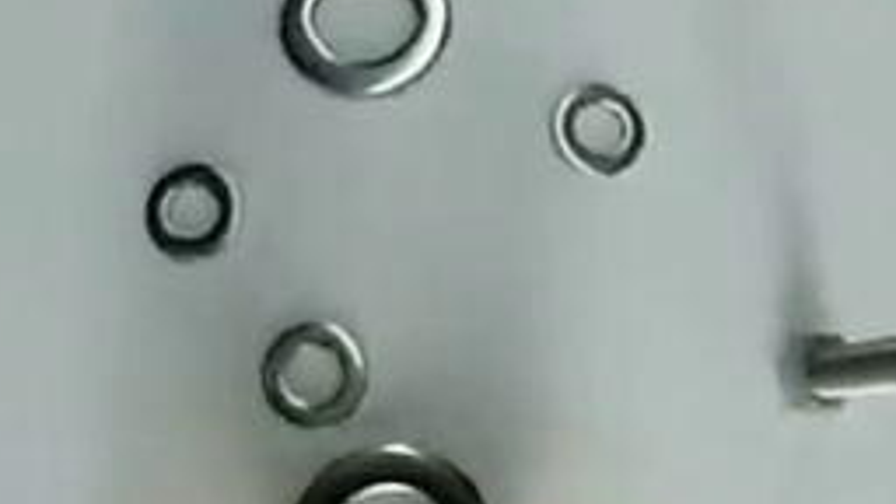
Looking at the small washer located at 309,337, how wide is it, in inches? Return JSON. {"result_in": 0.8}
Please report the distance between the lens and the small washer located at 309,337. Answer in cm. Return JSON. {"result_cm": 13.5}
